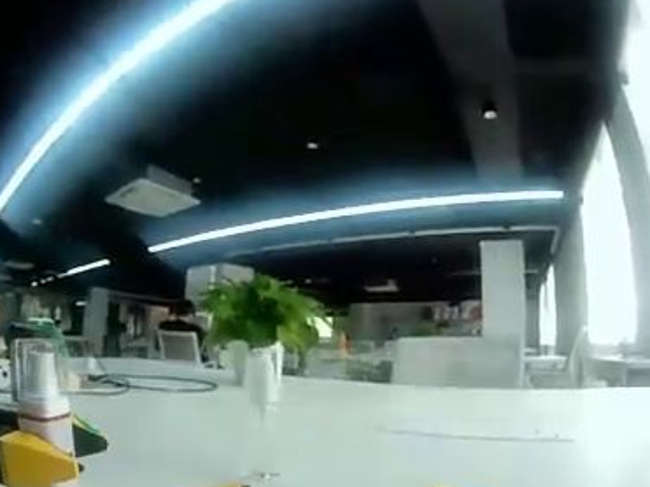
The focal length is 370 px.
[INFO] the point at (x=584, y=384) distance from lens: 1.89 m
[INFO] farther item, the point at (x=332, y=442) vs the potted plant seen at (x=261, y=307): the potted plant seen at (x=261, y=307)
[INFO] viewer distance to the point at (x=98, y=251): 5.14 m
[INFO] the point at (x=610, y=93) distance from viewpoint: 2.11 m
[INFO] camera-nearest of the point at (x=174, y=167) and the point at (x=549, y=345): the point at (x=174, y=167)
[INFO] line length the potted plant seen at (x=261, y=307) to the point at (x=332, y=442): 0.54 m
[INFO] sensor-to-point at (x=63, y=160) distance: 3.26 m
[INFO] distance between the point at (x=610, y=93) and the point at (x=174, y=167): 4.07 m
